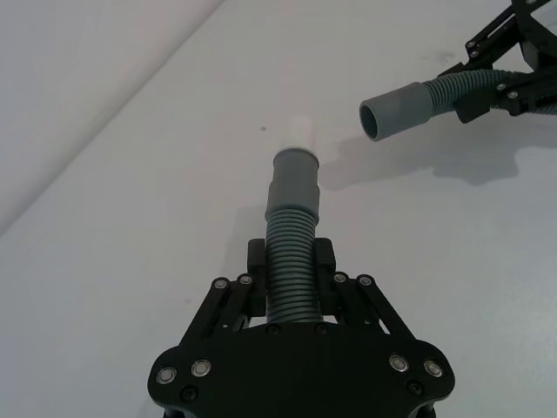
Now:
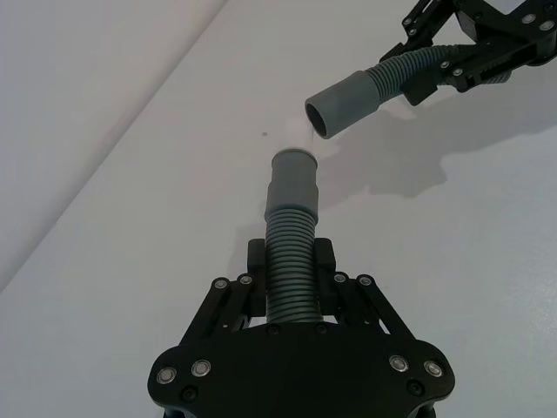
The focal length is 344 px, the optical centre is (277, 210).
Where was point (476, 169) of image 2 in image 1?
[496, 192]
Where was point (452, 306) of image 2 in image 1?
[456, 349]
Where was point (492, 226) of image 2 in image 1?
[509, 260]
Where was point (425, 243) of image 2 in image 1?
[431, 269]
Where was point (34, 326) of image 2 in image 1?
out of view
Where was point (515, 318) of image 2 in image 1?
[528, 373]
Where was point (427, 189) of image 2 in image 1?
[440, 207]
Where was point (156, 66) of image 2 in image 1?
[157, 32]
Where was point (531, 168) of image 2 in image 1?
out of view
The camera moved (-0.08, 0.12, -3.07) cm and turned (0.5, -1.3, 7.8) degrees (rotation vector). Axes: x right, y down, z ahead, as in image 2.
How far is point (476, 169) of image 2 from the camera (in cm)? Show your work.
Same point in image 1: (496, 192)
Lens distortion: small
Without the rotation = (496, 192) rotated by (-0.5, 1.3, -7.8) degrees = (503, 164)
Disparity in x = 503 − 476 = 27 px
Pixels from centre = 503 − 277 = 226 px
Depth = (focal length × move right − pixels from centre × move ahead) / disparity = (344 × (-0.08) − 226 × (-3.07)) / 27 = (-27.52 − (-693.82)) / 27 = 666.3 / 27 = 24.7 cm
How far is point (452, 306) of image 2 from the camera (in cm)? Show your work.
Same point in image 1: (456, 349)
Lens distortion: small
Without the rotation = (456, 349) rotated by (-0.5, 1.3, -7.8) degrees = (484, 328)
Disparity in x = 484 − 452 = 32 px
Pixels from centre = 484 − 277 = 207 px
Depth = (focal length × move right − pixels from centre × move ahead) / disparity = (344 × (-0.08) − 207 × (-3.07)) / 32 = (-27.52 − (-635.49)) / 32 = 607.97 / 32 = 19.0 cm
